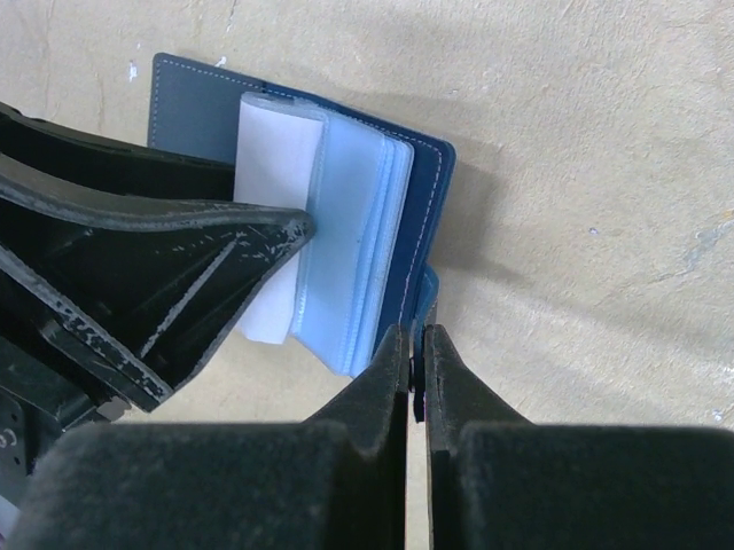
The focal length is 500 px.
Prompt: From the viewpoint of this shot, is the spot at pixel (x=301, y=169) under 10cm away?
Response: no

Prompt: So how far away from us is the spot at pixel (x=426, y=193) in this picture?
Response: 16.7cm

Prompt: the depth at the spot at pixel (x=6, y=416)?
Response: 38.0cm

